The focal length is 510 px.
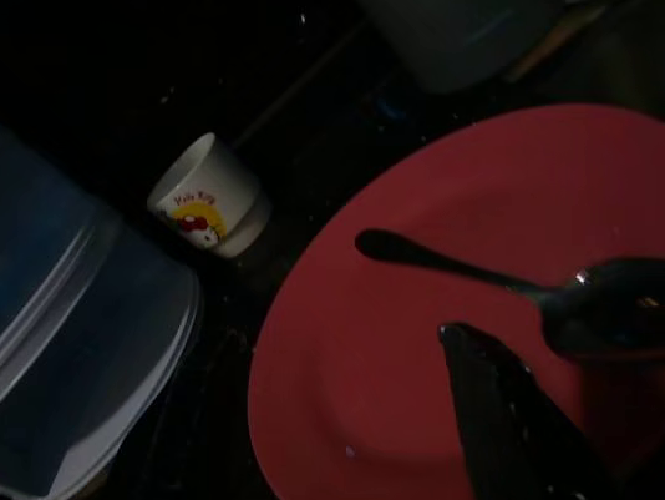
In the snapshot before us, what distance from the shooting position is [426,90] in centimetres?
37.9

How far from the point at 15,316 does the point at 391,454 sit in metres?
0.250

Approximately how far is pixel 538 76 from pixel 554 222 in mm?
180

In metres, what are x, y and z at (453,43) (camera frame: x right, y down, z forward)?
(0.079, -0.135, 0.336)

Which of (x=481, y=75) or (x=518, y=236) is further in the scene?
(x=481, y=75)

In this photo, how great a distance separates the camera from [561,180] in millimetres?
225

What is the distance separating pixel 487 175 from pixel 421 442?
14.1 centimetres

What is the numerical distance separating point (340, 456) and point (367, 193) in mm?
165

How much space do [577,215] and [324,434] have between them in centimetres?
14.2

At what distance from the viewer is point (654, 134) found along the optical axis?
19.1 centimetres

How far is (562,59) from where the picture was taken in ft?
1.152

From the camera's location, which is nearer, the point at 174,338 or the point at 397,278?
the point at 397,278

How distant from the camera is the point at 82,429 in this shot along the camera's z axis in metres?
0.375

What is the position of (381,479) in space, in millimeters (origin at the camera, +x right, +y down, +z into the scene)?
(18, 86, 187)

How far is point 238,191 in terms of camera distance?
0.421 metres

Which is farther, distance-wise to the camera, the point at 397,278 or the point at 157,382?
the point at 157,382

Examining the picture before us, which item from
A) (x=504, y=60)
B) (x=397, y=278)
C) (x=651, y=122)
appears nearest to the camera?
(x=651, y=122)

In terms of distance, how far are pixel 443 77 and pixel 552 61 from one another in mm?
74

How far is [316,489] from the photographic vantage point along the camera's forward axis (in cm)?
19.4

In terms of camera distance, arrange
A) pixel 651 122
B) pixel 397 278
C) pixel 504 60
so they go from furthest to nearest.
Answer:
1. pixel 504 60
2. pixel 397 278
3. pixel 651 122

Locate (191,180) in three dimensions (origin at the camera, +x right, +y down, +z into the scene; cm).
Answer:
(-11.3, -5.6, 39.9)

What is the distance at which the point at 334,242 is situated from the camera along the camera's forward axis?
31.4 centimetres

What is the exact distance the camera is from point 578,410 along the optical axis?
5.71 inches
